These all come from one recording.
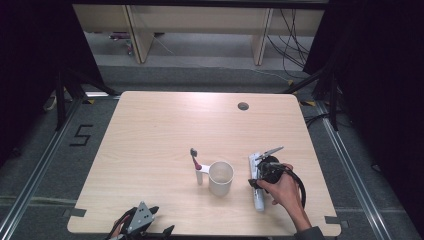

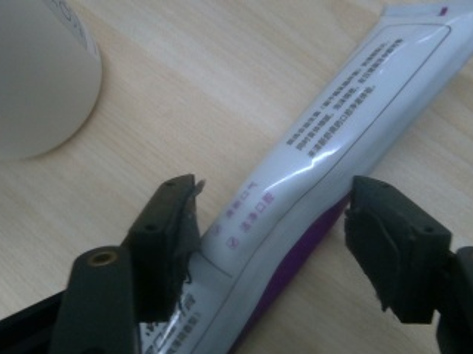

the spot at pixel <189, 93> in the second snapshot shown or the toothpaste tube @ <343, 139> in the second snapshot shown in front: the toothpaste tube @ <343, 139> in the second snapshot shown
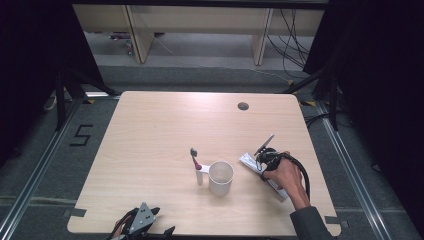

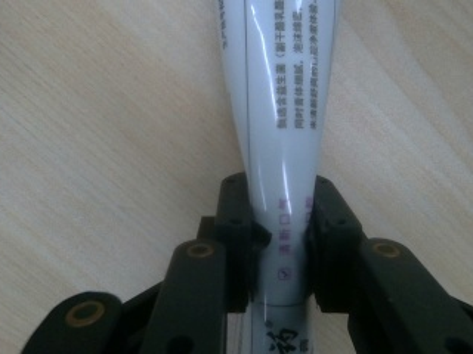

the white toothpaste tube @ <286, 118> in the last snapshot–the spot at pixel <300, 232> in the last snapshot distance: 29 millimeters
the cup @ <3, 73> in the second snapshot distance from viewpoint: 100 millimeters
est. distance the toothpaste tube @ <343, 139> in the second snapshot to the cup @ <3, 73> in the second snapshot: 108 millimeters
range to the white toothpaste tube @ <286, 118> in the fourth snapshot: 75 millimeters
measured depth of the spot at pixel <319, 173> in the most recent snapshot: 116 millimeters
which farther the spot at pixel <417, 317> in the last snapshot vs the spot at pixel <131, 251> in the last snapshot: the spot at pixel <131, 251> in the last snapshot
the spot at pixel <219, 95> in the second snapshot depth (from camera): 139 millimeters
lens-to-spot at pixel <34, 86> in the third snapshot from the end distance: 111 millimeters
